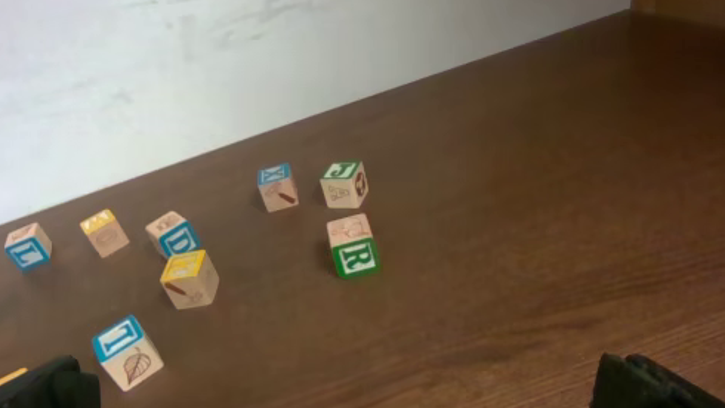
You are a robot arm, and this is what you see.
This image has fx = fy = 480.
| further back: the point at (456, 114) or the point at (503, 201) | the point at (456, 114) |
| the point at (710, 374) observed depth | 0.24 meters |
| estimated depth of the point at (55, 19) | 0.47 meters |
